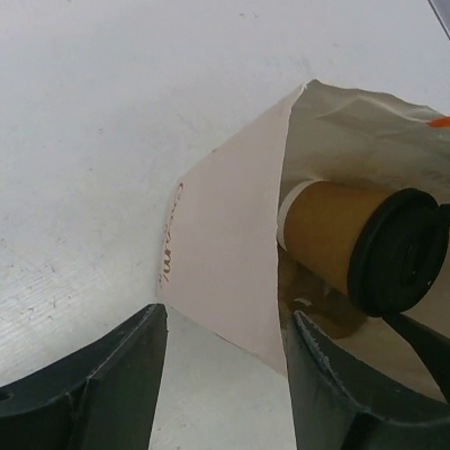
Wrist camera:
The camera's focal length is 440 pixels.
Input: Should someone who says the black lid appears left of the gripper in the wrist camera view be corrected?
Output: yes
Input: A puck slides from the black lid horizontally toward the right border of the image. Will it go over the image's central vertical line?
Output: no
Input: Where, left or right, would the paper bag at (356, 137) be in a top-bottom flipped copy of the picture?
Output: right
